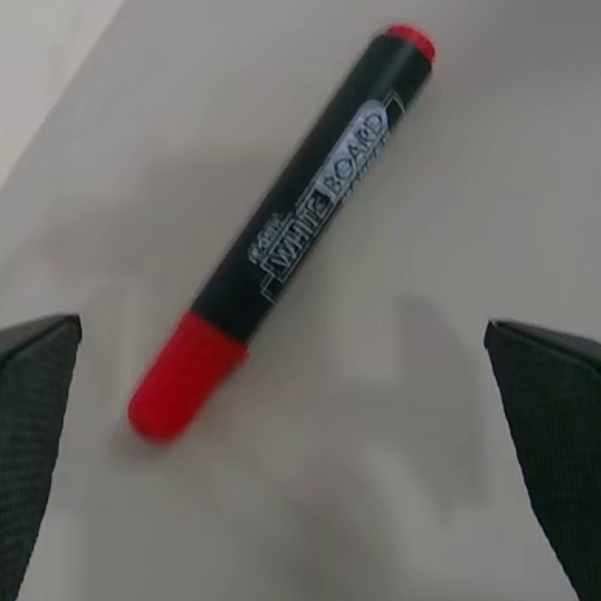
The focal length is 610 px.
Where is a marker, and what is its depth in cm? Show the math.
Position in the image: (344, 141)
Edge pixels: (147, 437), (418, 31)
Span in the image = sqrt((418 - 147)^2 + (437 - 31)^2) = 488 px
True span ≈ 13.7 cm
Distance = focal length * true span / span in the image = 610 * 13.7 / 488 = 17.1 cm
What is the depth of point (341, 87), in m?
0.17
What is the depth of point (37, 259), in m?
0.23
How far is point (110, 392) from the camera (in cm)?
19.2
